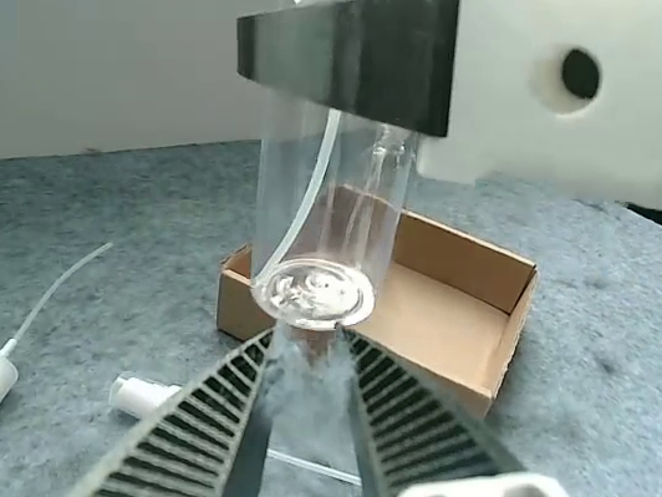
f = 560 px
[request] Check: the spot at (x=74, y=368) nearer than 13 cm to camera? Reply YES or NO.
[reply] NO
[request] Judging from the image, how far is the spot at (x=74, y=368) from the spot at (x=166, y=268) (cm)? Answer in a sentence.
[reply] The vector from the spot at (x=74, y=368) to the spot at (x=166, y=268) has a length of 9.9 cm.
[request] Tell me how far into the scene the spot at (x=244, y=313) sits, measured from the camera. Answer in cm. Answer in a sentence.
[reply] In this image, the depth of the spot at (x=244, y=313) is roughly 30.6 cm.
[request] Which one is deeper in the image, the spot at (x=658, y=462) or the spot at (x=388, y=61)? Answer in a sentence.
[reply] Between the spot at (x=388, y=61) and the spot at (x=658, y=462), the more distant from the lens is the spot at (x=658, y=462).
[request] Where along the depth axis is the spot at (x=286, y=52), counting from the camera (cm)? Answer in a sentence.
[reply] From where the picture was taken, the spot at (x=286, y=52) is about 11.1 cm away.
